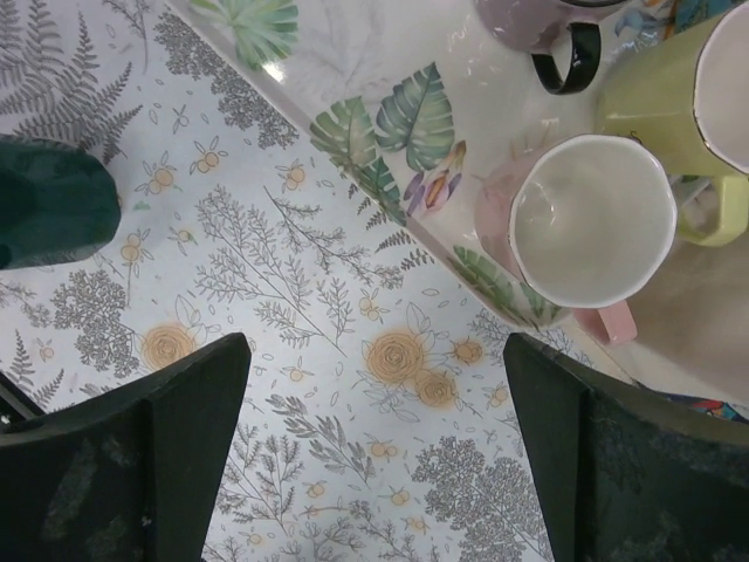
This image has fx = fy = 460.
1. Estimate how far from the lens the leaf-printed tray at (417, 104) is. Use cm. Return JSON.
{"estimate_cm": 31.2}
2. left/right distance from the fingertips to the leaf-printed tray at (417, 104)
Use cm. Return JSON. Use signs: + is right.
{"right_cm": 2.9}
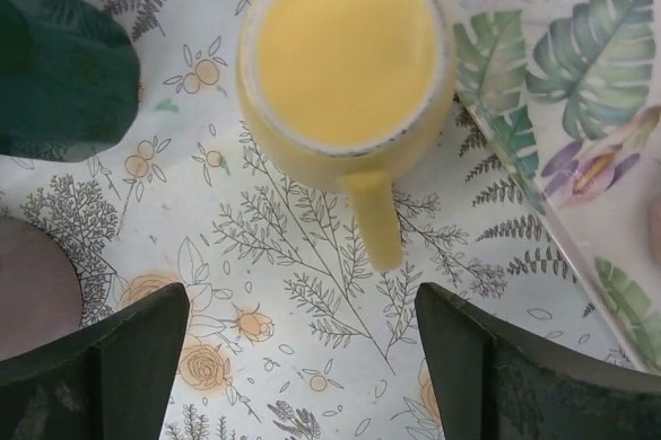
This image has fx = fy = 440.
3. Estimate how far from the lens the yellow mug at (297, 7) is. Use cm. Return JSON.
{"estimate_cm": 11.5}
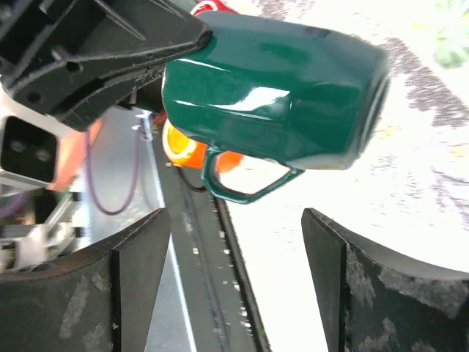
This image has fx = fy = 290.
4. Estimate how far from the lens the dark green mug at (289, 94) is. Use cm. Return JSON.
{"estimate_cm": 13.3}
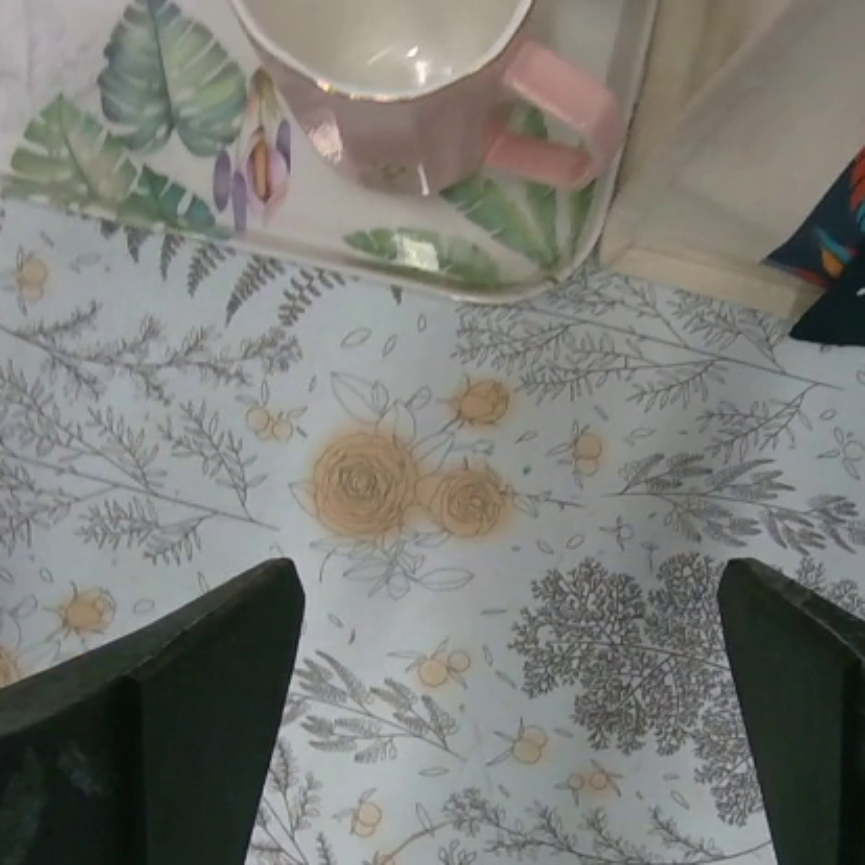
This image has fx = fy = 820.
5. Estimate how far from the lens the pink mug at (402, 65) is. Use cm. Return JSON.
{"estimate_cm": 31.3}
